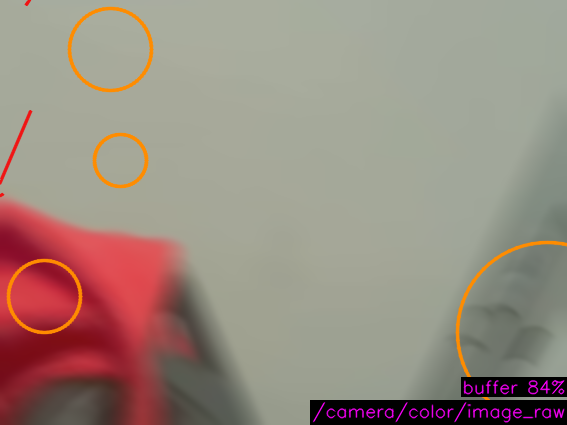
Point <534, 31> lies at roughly 62.5 cm from the camera.
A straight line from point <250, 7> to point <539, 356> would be 41.3 cm long.
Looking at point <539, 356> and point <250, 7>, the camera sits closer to point <250, 7>.
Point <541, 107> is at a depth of 64.4 cm.
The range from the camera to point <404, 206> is 65.2 cm.
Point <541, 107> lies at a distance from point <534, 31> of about 6.4 cm.
